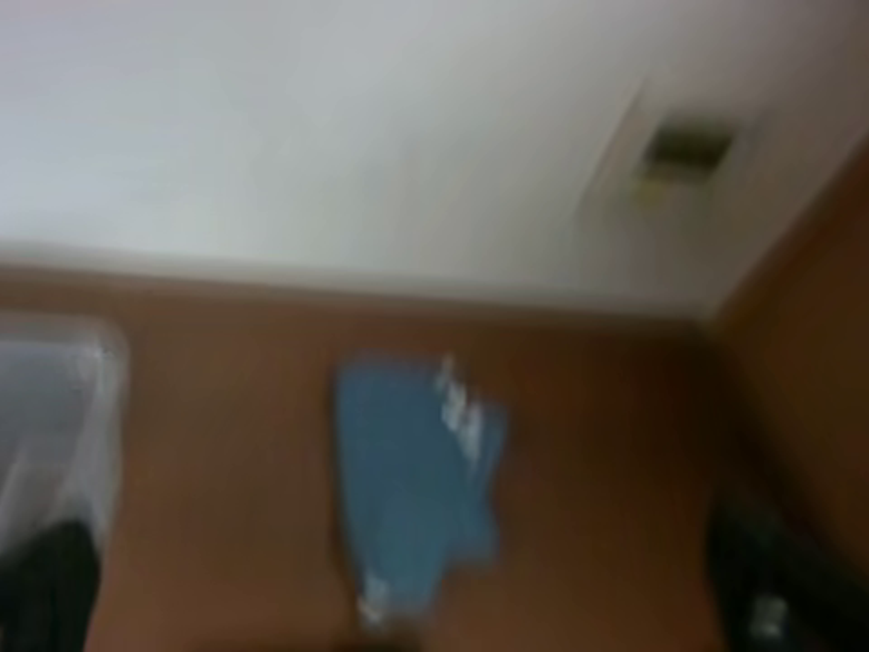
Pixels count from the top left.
Straight-line distance, gripper fingertips to the blue-grey garment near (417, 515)?
a. 367 mm b. 724 mm c. 2807 mm d. 1425 mm
a
